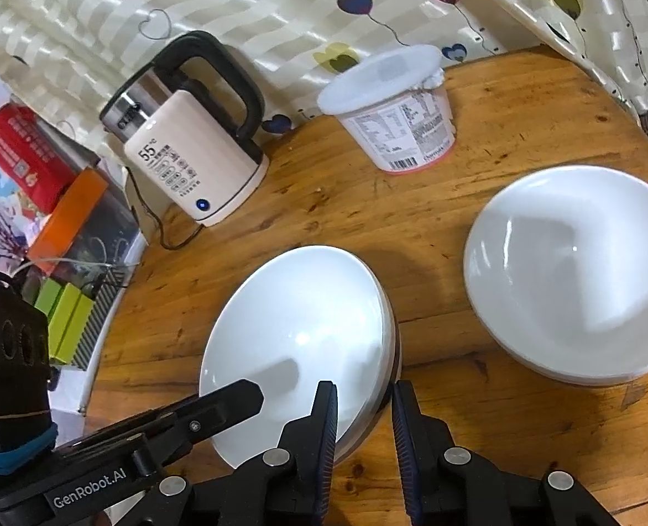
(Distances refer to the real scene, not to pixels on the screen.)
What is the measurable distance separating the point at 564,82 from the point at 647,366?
34.2 centimetres

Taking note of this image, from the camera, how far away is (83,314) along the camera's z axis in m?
0.57

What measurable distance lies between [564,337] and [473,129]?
0.23 meters

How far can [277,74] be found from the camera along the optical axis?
0.44 meters

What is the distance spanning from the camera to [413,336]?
7.91 inches

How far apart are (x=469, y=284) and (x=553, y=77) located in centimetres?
33.4

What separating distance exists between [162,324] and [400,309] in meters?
0.32

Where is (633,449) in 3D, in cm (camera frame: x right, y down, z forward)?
(14.4, 8.3, 9.0)

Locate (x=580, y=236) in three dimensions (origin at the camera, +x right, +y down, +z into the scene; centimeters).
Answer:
(12.8, -1.8, 13.6)

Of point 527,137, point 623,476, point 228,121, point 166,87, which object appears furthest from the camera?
point 228,121

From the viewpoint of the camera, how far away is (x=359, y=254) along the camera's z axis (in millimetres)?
270

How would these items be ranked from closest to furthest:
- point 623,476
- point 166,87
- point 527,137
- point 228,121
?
point 623,476 < point 527,137 < point 166,87 < point 228,121

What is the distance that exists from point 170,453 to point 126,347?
0.41m

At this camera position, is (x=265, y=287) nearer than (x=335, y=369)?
No

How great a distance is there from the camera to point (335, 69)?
449 mm

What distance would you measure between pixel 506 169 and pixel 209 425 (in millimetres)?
268

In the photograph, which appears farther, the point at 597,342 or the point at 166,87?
the point at 166,87

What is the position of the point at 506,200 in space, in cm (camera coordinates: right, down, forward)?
(8.8, -3.3, 14.8)

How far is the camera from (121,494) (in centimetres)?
8.0

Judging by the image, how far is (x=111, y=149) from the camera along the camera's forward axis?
0.50 metres

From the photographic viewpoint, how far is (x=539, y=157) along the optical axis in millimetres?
226

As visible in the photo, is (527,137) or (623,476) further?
(527,137)

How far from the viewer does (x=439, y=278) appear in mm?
215
